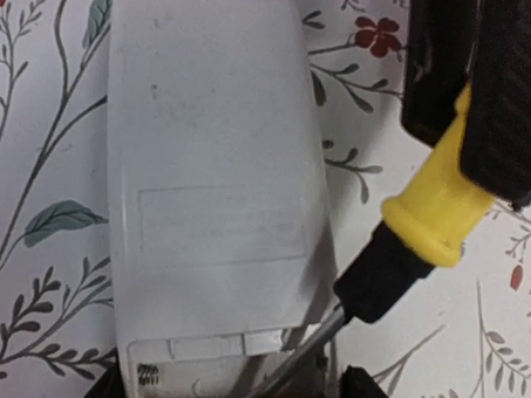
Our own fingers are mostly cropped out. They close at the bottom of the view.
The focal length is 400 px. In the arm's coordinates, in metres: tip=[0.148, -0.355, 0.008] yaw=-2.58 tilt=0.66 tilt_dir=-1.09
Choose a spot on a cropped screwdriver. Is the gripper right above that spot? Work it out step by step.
Cropped screwdriver: pixel (427, 224)
Where the gripper would land: (236, 388)
Error right in the picture ~ 0.032 m
Error up in the picture ~ 0.038 m
Picture right, in the arm's axes = (cos(yaw), sin(yaw)) = (cos(-2.58), sin(-2.58)) = (-0.846, -0.533)
Picture up, in the arm's axes = (-sin(yaw), cos(yaw)) = (0.533, -0.846)
Move = error right * picture right + error up * picture up = 0.032 * (-0.846, -0.533) + 0.038 * (0.533, -0.846) = (-0.007, -0.049) m
Goal = tip + move = (0.148, -0.355) + (-0.007, -0.049) = (0.141, -0.404) m
Distance to move = sqrt((-0.007)**2 + (-0.049)**2) = 0.049 m
Lined up (within 0.02 m)? 0.049 >= 0.02, so no
